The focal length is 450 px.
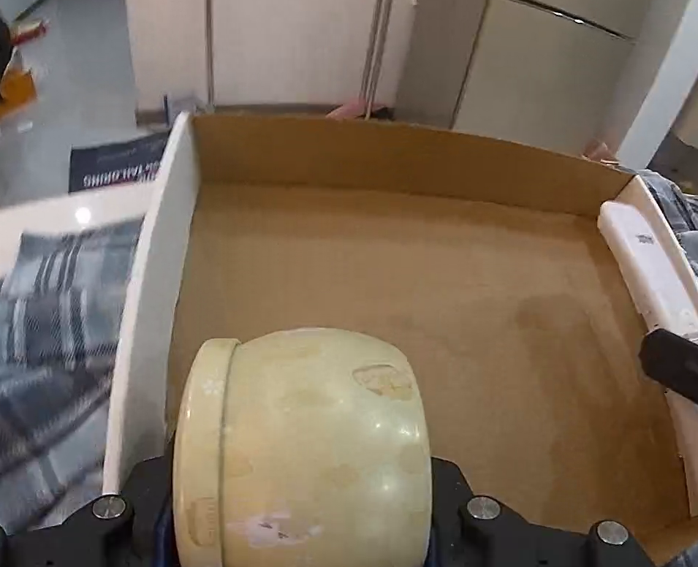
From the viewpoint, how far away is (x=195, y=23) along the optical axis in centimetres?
120.1

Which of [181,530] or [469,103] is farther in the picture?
[469,103]

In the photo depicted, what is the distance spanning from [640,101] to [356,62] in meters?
1.044

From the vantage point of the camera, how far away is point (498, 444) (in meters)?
0.153

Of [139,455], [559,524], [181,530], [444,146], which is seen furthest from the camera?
[444,146]

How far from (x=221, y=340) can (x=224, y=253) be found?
3.63 inches

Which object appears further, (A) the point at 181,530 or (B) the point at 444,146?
(B) the point at 444,146

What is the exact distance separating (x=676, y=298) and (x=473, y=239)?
0.100m

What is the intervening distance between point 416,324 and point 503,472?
0.219 feet

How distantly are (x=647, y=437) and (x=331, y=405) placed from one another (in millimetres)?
176

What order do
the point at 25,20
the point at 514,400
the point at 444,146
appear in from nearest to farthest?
1. the point at 514,400
2. the point at 444,146
3. the point at 25,20

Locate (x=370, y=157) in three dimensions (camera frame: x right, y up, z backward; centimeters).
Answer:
(1.0, 5.6, -19.6)

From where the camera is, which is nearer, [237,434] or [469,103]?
[237,434]

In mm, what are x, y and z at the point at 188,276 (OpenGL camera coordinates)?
(-62, 3, -168)

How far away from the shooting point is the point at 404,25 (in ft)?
4.440

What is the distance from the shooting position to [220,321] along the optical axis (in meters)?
0.160

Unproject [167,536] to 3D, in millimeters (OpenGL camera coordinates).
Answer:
(-33, -47, -69)

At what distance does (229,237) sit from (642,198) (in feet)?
0.701

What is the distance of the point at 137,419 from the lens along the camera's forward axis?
4.15 inches

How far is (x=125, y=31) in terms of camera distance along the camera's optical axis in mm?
2049

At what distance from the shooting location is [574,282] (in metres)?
0.209

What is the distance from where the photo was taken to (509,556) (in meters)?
0.063

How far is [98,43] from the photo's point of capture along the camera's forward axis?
193.6 centimetres
